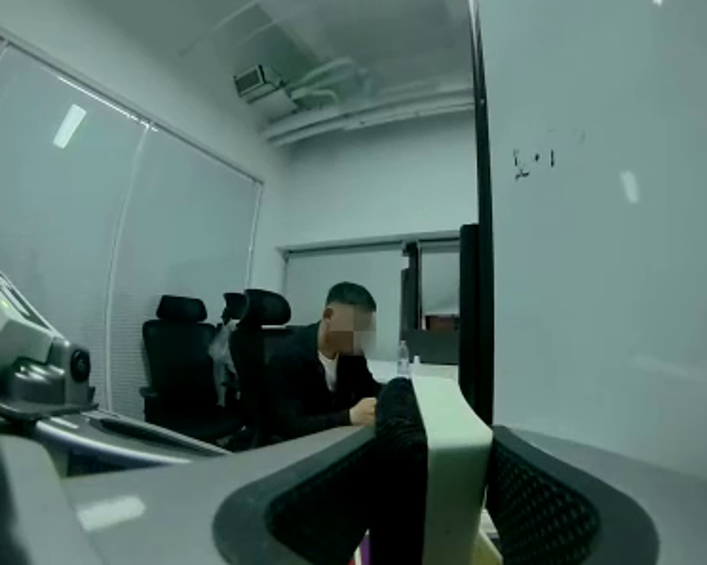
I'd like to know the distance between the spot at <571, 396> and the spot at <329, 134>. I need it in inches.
125.6 in.

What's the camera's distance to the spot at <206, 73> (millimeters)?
2173 mm.

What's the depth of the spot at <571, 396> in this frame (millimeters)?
104 mm.

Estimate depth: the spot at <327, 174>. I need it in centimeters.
278.0 cm.

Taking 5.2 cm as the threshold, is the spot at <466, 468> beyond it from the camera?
Yes.

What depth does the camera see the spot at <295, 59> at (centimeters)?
243.7 cm.

